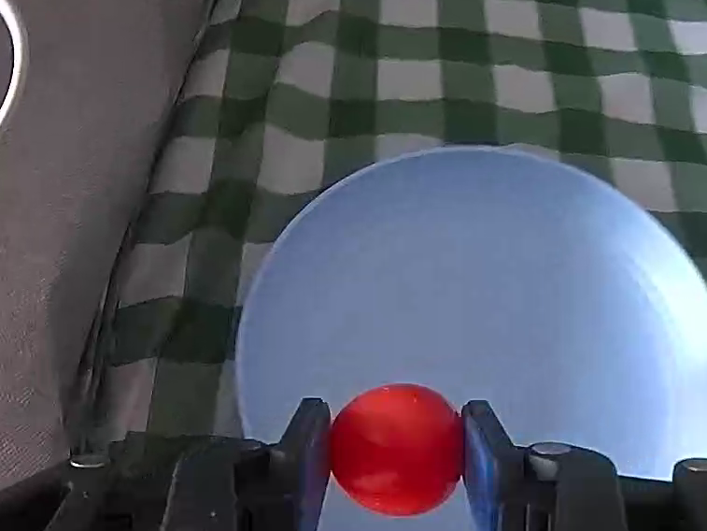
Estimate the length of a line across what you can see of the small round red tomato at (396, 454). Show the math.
Actual span: about 2.7 cm
Edge pixels: (396, 384), (396, 515)
Span in pixels = 515 - 384 = 131 px
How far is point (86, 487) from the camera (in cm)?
8.5
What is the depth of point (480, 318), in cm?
28.4
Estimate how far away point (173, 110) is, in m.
0.321
